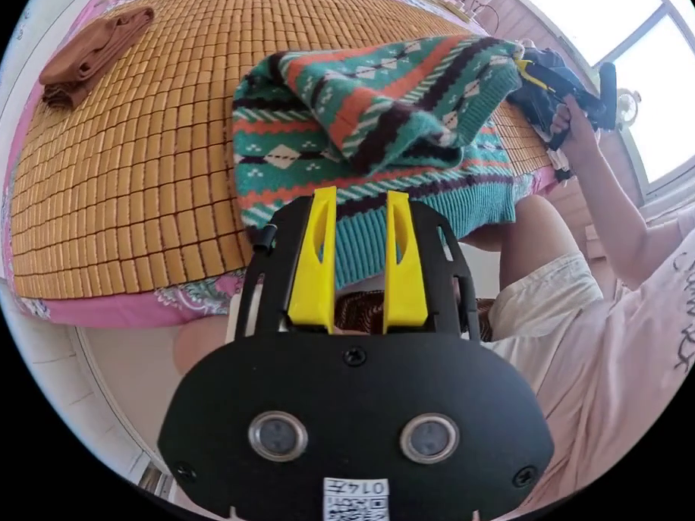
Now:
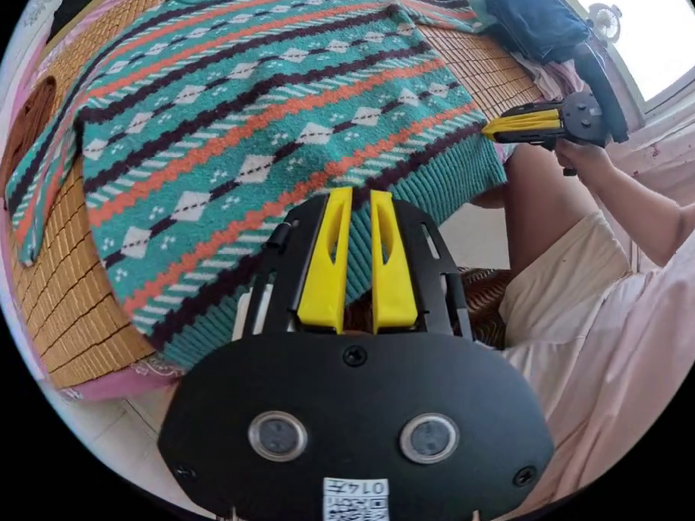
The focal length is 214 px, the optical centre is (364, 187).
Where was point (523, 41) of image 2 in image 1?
[545, 117]
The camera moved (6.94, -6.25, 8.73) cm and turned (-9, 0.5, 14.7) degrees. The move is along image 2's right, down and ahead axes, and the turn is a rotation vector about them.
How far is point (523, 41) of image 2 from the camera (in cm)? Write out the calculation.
Same point in image 1: (545, 117)
Lens distortion: too large to triangulate
Depth by eye ≈ 41.8 cm
